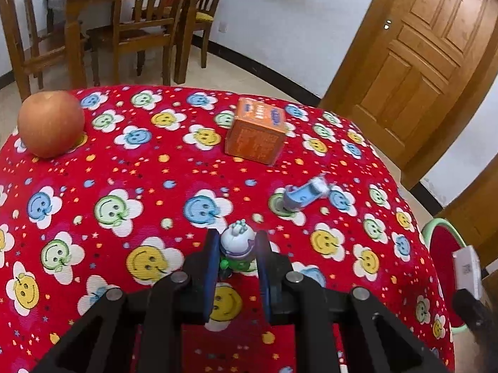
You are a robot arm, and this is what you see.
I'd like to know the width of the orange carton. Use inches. 2.0 in
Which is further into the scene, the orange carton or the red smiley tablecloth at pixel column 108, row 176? The orange carton
